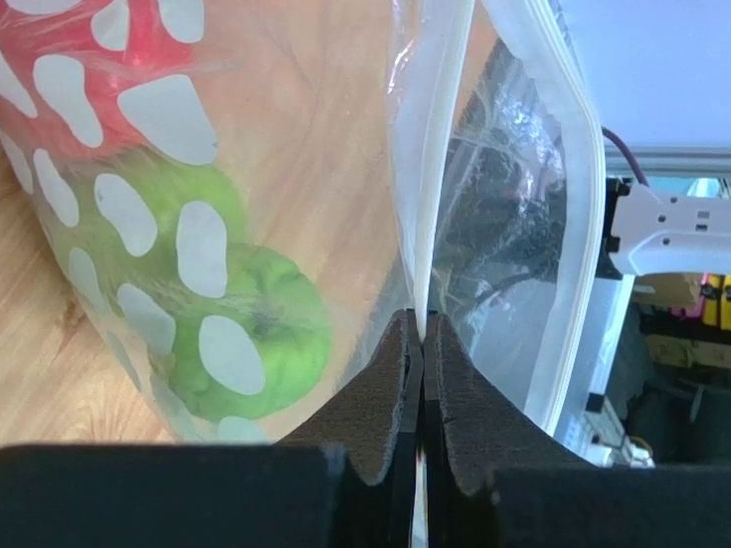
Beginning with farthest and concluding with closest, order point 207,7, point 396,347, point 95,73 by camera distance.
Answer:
point 95,73
point 207,7
point 396,347

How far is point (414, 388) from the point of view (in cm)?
10.2

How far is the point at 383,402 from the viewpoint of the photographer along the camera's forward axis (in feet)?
0.307

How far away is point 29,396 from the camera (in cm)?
30.9

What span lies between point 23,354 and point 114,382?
0.049 m

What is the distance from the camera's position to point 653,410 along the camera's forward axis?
129.27 inches

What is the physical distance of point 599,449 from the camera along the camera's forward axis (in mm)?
1024

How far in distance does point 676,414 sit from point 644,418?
0.222m

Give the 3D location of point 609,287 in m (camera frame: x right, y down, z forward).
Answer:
(0.382, 0.022, 0.980)

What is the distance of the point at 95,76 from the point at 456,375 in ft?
0.515

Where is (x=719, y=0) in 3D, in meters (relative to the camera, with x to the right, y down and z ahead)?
(0.377, -0.291, 0.639)

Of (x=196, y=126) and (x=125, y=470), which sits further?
(x=196, y=126)

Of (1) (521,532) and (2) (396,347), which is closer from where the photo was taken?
(1) (521,532)

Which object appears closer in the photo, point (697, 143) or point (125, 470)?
point (125, 470)

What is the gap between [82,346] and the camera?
325mm

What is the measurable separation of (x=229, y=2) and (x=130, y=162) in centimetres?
6.6

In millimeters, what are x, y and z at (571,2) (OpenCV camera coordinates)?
(239, -315, 714)

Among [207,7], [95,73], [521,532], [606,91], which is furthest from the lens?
[606,91]

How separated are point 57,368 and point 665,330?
4.407 m

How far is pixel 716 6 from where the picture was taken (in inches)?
25.40

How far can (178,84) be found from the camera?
0.188 m

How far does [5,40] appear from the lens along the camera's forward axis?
21.3 cm

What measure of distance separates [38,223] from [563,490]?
1.025 feet
